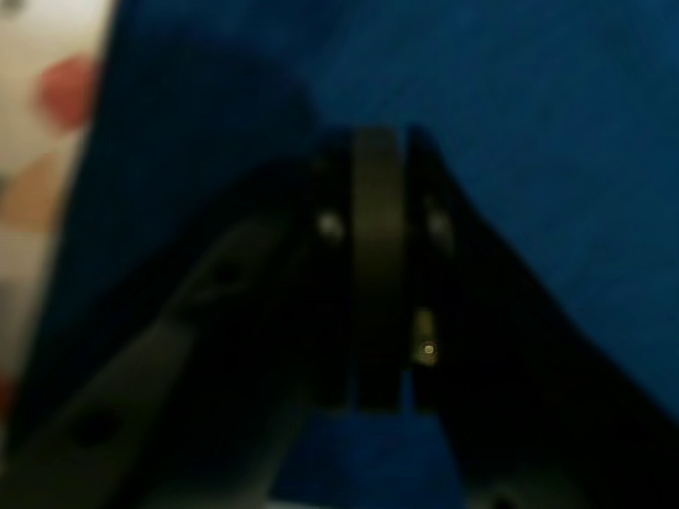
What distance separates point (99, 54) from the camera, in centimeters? 12.9 centimeters
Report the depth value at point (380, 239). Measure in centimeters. 9.4 centimeters
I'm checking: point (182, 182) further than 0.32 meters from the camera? no
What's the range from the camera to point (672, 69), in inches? 5.5 inches
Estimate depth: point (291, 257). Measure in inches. 3.4 inches
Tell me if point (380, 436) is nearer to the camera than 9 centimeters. no
